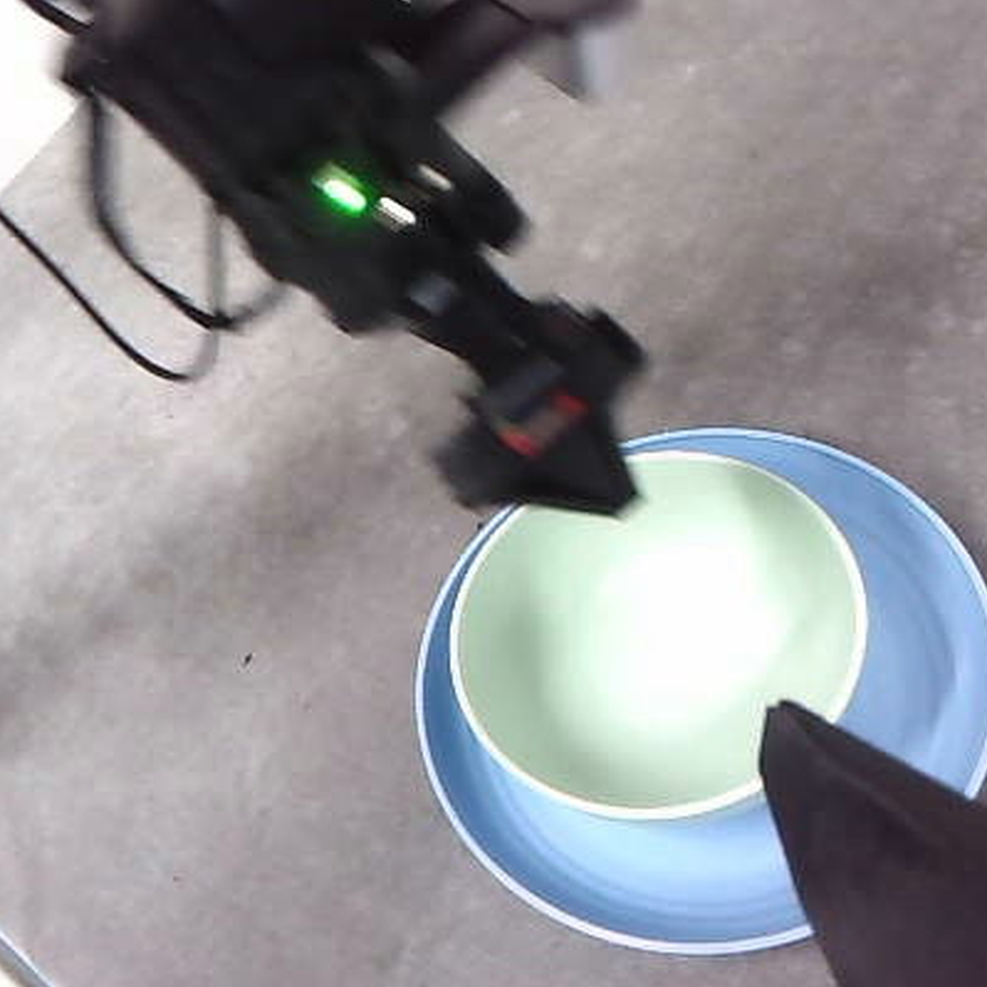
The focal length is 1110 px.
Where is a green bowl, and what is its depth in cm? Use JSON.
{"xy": [624, 646], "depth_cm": 42.7}
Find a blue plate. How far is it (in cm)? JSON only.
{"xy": [696, 884], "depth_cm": 36.7}
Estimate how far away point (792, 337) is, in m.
0.483
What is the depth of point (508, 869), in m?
0.382
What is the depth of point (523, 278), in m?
0.573
